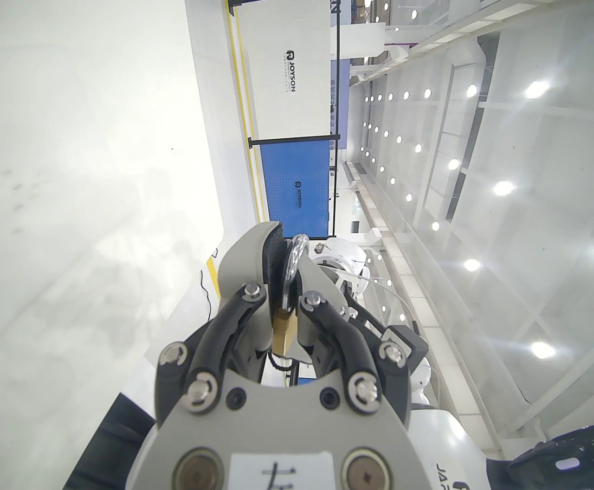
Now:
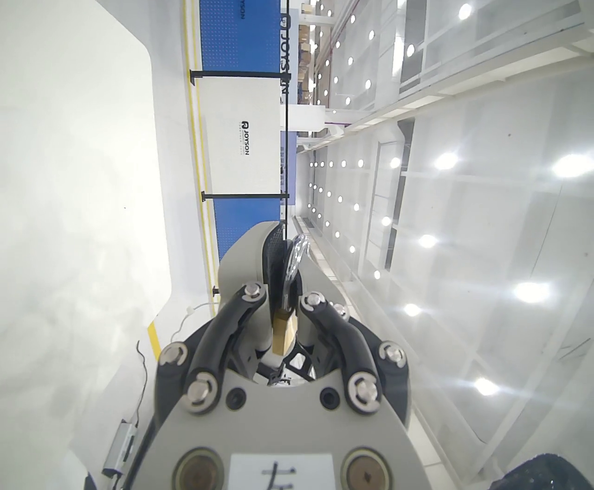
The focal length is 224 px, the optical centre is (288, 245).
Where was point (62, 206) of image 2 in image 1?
[114, 147]
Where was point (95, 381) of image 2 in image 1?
[163, 307]
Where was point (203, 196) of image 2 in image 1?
[250, 142]
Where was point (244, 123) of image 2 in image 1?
[289, 53]
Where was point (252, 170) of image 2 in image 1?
[299, 109]
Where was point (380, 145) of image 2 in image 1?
[454, 69]
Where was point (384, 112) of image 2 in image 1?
[461, 26]
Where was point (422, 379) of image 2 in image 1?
[472, 335]
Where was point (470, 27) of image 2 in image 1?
out of view
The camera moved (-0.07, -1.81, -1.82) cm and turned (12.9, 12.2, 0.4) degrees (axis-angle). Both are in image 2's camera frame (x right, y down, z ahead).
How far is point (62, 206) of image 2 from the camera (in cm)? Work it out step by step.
Match in image 1: (114, 147)
Lens distortion: too large to triangulate
Depth ~ 26.9 cm
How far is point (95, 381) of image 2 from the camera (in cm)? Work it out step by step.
Match in image 1: (163, 307)
Lens distortion: too large to triangulate
Depth ~ 33.7 cm
